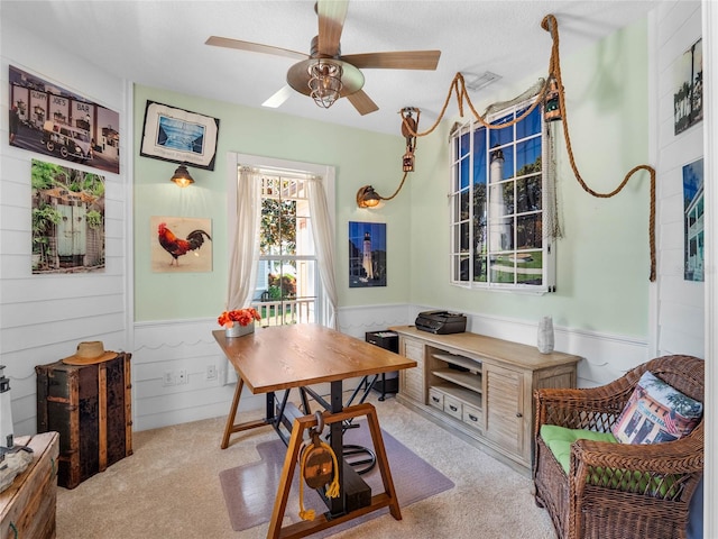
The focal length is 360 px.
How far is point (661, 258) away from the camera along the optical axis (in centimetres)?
224

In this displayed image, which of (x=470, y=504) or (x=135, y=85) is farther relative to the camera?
(x=135, y=85)

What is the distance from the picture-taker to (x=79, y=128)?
2.79 m

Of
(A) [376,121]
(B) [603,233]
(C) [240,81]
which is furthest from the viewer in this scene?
(A) [376,121]

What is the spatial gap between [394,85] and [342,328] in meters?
2.55

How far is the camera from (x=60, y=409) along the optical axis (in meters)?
2.37

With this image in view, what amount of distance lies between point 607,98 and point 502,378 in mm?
2156

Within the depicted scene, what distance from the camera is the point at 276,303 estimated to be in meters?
3.88

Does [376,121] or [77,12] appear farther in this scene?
[376,121]

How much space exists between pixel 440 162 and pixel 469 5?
1932mm

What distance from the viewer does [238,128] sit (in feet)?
11.8

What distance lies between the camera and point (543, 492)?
2047 mm

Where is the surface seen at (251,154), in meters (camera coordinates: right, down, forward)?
(-1.09, -1.17, 3.65)

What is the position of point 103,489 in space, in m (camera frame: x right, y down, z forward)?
(-1.66, 1.43, 2.34)

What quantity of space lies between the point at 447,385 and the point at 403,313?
4.28 ft

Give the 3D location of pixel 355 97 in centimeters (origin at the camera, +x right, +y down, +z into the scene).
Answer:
(-3, -114, 238)

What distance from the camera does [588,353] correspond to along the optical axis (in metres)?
2.66

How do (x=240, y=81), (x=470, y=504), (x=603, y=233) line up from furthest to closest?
(x=240, y=81) → (x=603, y=233) → (x=470, y=504)

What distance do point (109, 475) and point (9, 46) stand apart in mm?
2942

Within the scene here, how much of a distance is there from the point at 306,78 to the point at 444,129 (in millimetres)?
2443

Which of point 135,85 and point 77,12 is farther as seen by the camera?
point 135,85

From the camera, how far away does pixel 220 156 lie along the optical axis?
3.52 m

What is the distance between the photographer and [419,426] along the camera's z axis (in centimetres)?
327
